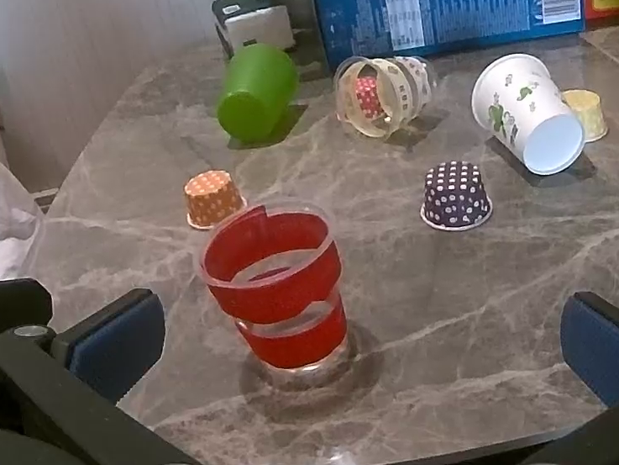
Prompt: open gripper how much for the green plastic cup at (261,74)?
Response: About 2.5 in

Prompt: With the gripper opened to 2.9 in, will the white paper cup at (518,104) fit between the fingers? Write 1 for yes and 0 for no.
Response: 1

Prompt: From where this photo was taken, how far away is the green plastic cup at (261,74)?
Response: About 22.6 in

